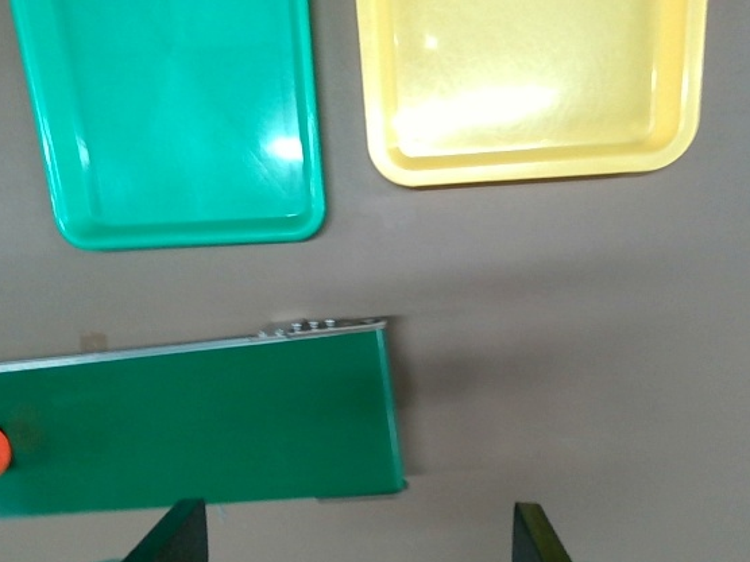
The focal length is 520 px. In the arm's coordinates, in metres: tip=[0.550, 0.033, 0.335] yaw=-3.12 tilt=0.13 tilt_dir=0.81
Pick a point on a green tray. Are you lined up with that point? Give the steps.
Green tray: at (176, 104)
Going straight down, the gripper lands at: (417, 314)
Gap right in the image ≈ -0.217 m
Gap up in the image ≈ 0.193 m
Image right, in the arm's axes = (cos(yaw), sin(yaw)) = (cos(-3.12), sin(-3.12)) = (-1.000, -0.022)
Image up, in the arm's axes = (-sin(yaw), cos(yaw)) = (0.022, -1.000)
Move = gap right × image right + gap up × image up = -0.217 × (-1.000, -0.022) + 0.193 × (0.022, -1.000) = (0.221, -0.188) m
Target = tip + move = (0.550, 0.033) + (0.221, -0.188) = (0.771, -0.155) m
Length of the move = √(0.221² + (-0.188)²) = 0.290 m
Lined up (within 0.02 m)? 0.290 ≥ 0.02, so no
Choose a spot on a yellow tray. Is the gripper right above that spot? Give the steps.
Yellow tray: at (487, 90)
Going straight down, the gripper lands at: (417, 314)
Gap right in the image ≈ 0.060 m
Gap up in the image ≈ 0.196 m
Image right, in the arm's axes = (cos(yaw), sin(yaw)) = (cos(-3.12), sin(-3.12)) = (-1.000, -0.022)
Image up, in the arm's axes = (-sin(yaw), cos(yaw)) = (0.022, -1.000)
Move = gap right × image right + gap up × image up = 0.060 × (-1.000, -0.022) + 0.196 × (0.022, -1.000) = (-0.056, -0.197) m
Target = tip + move = (0.550, 0.033) + (-0.056, -0.197) = (0.494, -0.164) m
Length of the move = √((-0.056)² + (-0.197)²) = 0.205 m
Lined up (within 0.02 m)? 0.205 ≥ 0.02, so no
